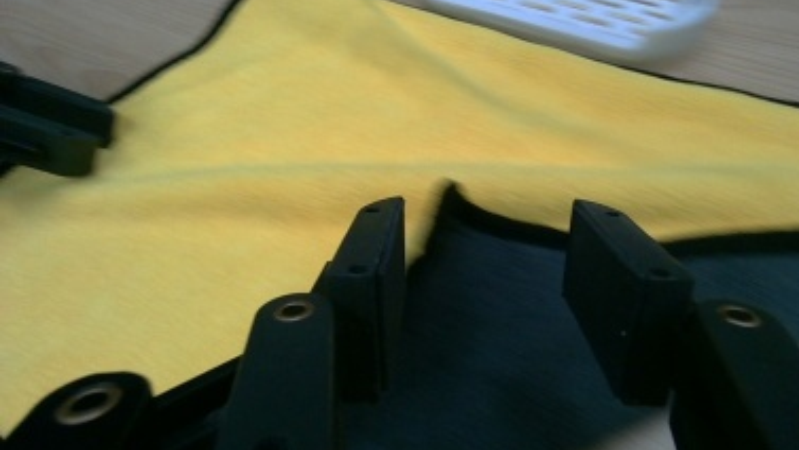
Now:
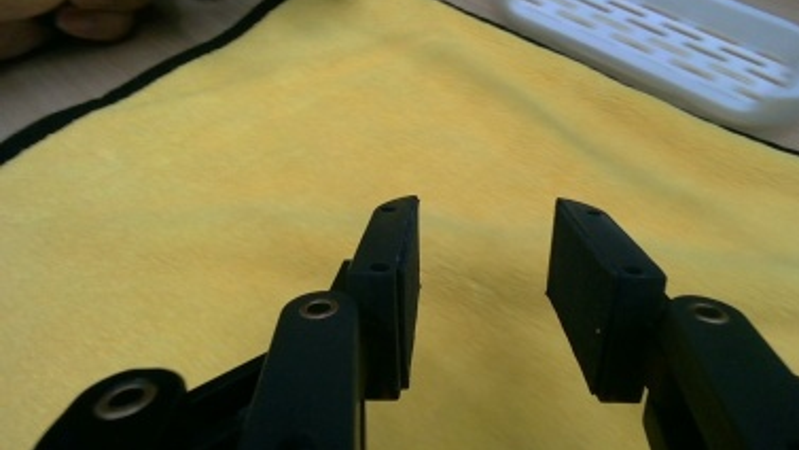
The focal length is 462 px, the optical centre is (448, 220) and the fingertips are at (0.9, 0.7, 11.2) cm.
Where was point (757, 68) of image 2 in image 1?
[652, 9]
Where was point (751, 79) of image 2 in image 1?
[645, 19]
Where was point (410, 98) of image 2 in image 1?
[342, 77]
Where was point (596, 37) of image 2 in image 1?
[504, 6]
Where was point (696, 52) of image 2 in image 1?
[596, 3]
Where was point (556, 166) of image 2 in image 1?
[464, 119]
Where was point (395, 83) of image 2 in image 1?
[330, 67]
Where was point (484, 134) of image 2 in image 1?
[403, 99]
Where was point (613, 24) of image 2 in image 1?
out of view
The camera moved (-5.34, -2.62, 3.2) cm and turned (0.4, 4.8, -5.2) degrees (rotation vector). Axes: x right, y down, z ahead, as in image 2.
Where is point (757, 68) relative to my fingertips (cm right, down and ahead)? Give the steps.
In image 1: (652, 9)
Lens distortion: small
With the camera's turn undone = (652, 9) rotated by (-0.4, -4.8, 5.2) degrees = (624, 37)
Disparity in x = 624 - 757 = -133 px
Pixels from centre = 624 - 448 = 176 px
Depth = (focal length * move right - pixels from centre * move ahead) / disparity = (462 * (-5.34) - 176 * 3.2) / (-133) = (-2467.08 - 563.2) / (-133) = -3030.28 / (-133) = 22.8 cm
Right of the camera ≈ 15.4 cm
Down from the camera ≈ -7.5 cm
From the fingertips = (right, down, depth) - fingertips = (15.4, -7.5, 22.8) - (0.9, 0.7, 11.2) = (14.5, -8.2, 11.6) cm
Between the fingers? no
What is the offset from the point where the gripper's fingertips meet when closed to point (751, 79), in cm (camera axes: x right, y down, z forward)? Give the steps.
In image 1: (645, 19)
Lens distortion: small
With the camera's turn undone = (645, 19) rotated by (-0.4, -4.8, 5.2) degrees = (617, 46)
Disparity in x = 617 - 751 = -134 px
Pixels from centre = 617 - 448 = 169 px
Depth = (focal length * move right - pixels from centre * move ahead) / disparity = (462 * (-5.34) - 169 * 3.2) / (-134) = (-2467.08 - 540.8) / (-134) = -3007.88 / (-134) = 22.4 cm
Right of the camera = (x - centre x) * depth / focal length = (751 - 448) * 22.4 / 462 = 14.7 cm
Down from the camera = (y - centre y) * depth / focal length = (79 - 220) * 22.4 / 462 = -6.8 cm
From the fingertips = (right, down, depth) - fingertips = (14.7, -6.8, 22.4) - (0.9, 0.7, 11.2) = (13.8, -7.5, 11.2) cm
Between the fingers? no
